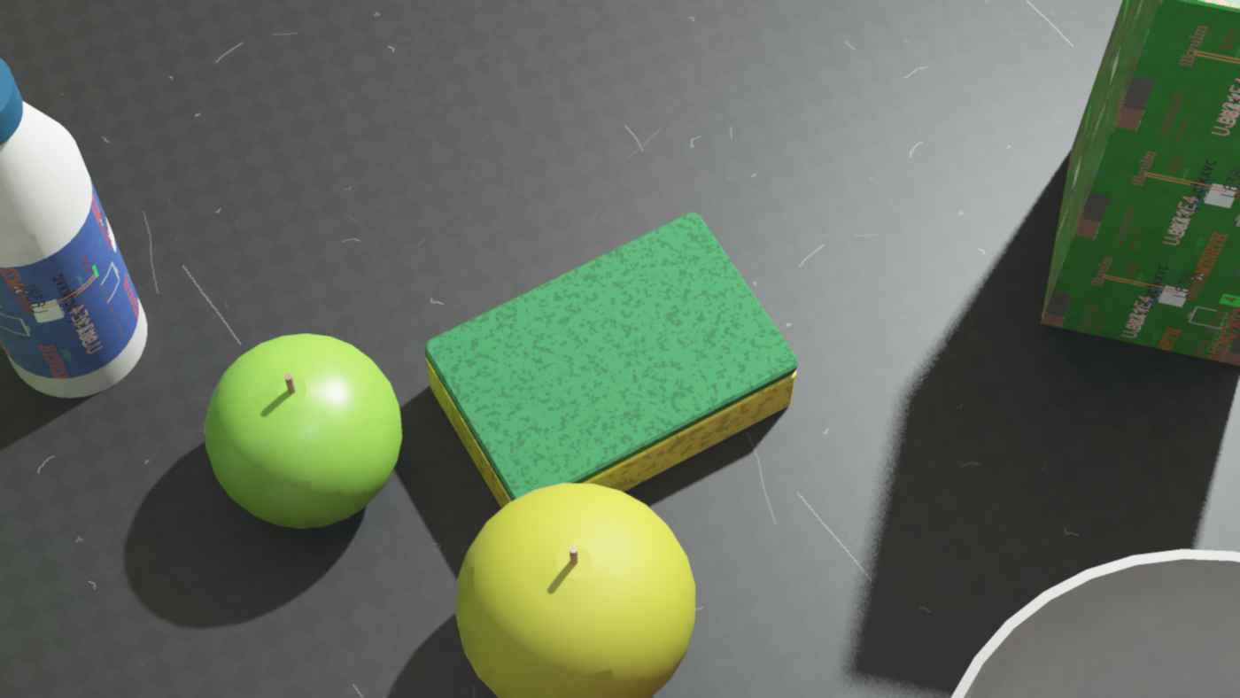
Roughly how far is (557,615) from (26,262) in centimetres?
20.3

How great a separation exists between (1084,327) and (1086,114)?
7.7 centimetres

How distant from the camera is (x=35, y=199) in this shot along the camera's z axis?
0.663m

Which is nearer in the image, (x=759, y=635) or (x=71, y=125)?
(x=759, y=635)

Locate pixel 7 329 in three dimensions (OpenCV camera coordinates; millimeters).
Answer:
(-206, -7, 722)

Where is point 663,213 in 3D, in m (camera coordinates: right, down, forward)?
(0.016, -0.051, 0.799)

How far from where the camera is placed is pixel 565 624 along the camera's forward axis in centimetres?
65.2

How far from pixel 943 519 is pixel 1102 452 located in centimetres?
6.3

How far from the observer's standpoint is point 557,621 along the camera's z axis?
2.141ft

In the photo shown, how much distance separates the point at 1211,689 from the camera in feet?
2.267

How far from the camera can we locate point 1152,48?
62.6 centimetres

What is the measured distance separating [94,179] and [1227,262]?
41.1 centimetres

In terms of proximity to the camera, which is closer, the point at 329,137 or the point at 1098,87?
the point at 1098,87

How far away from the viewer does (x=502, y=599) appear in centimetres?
65.9

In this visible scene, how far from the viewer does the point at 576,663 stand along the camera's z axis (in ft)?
2.145

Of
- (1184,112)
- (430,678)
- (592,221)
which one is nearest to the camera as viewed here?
(1184,112)

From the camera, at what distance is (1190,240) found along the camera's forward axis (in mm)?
707
